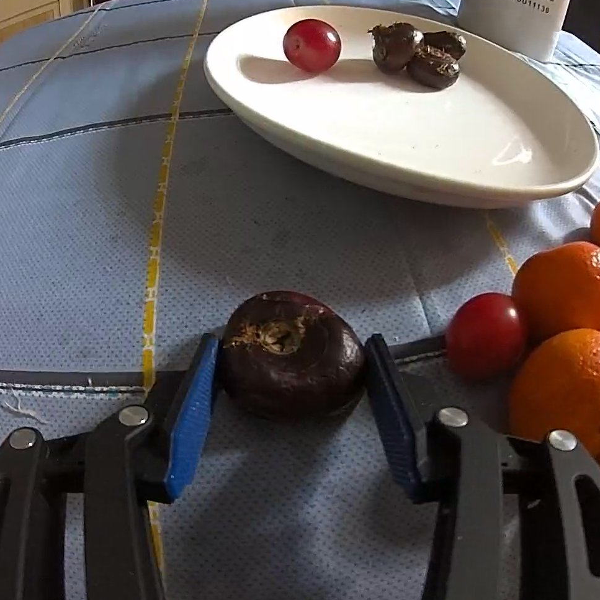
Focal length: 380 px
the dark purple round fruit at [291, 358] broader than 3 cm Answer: yes
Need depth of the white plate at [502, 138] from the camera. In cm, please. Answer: approx. 21.4 cm
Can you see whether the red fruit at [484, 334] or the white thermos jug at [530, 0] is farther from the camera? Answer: the white thermos jug
